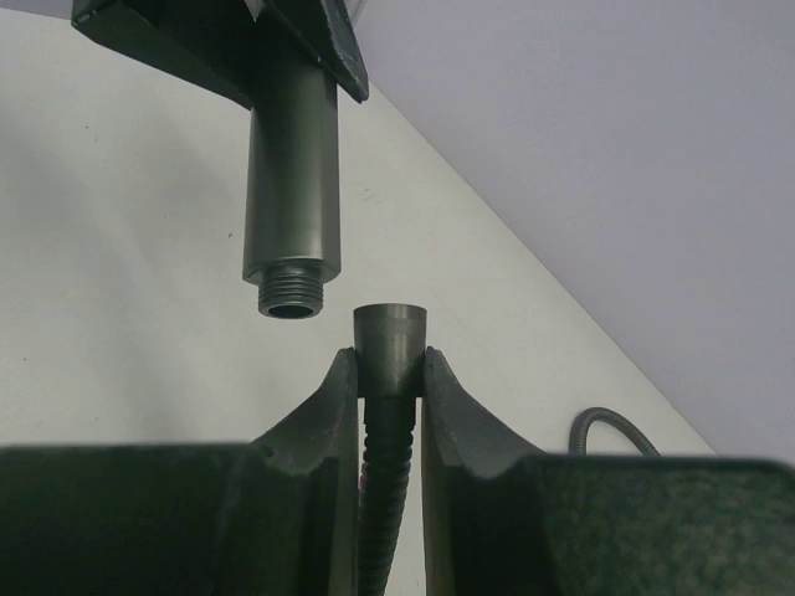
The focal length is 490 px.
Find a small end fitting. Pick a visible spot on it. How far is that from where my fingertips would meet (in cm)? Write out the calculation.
Where the fingertips would meet: pixel (394, 361), depth ≈ 14.9 cm
Small end fitting: pixel (389, 333), depth ≈ 13.5 cm
Ahead = object depth - fingertip depth = 13.5 - 14.9 = -1.4 cm
Right of the fingertips ≈ -0.1 cm
Down from the fingertips ≈ -1.0 cm
Straight-line distance = sqrt(ahead^2 + right^2 + down^2) = sqrt((-1.4)^2 + (-0.1)^2 + (-1.0)^2) = 1.7 cm
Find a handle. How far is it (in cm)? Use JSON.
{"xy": [293, 298], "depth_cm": 14.6}
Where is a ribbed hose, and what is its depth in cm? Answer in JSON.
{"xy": [385, 479], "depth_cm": 13.0}
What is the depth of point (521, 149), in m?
0.694
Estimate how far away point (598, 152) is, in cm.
63.1
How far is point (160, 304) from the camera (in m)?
0.320
